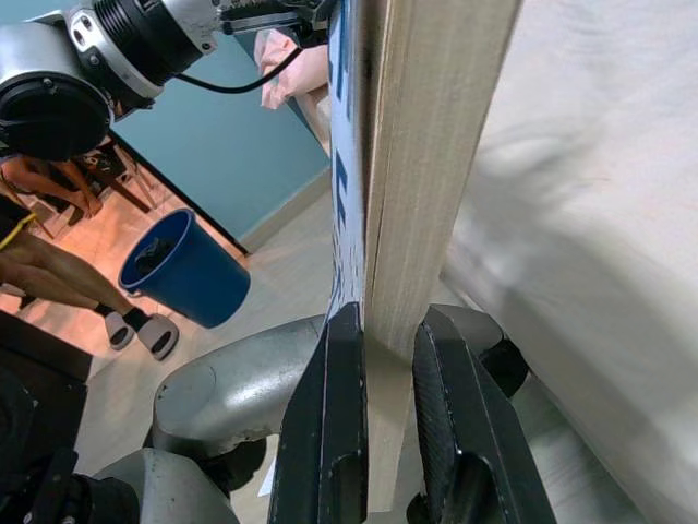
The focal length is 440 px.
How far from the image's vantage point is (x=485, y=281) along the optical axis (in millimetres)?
475

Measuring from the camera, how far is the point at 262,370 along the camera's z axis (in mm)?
375

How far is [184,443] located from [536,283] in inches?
13.49

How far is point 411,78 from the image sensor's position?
63 mm

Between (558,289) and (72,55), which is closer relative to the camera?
(72,55)

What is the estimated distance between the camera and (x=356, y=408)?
0.069m

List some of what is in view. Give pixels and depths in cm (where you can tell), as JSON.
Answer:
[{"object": "page block", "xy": [420, 209], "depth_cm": 7.4}, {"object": "blue bin", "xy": [180, 268]}]

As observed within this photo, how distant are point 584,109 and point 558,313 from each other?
0.265 m

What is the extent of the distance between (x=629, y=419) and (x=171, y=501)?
334mm

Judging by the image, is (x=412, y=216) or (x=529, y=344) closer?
(x=412, y=216)

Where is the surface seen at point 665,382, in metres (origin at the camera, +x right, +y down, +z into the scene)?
(0.216, 0.085, 0.293)

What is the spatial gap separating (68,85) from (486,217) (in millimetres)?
409

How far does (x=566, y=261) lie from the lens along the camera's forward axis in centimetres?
39.8

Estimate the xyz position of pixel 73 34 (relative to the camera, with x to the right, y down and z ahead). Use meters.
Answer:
(-0.161, -0.131, 0.258)

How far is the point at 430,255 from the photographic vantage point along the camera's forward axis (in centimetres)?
8.0

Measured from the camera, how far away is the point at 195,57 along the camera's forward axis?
273mm

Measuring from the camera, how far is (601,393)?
0.348m

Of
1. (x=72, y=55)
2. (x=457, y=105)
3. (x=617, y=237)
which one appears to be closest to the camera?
(x=457, y=105)
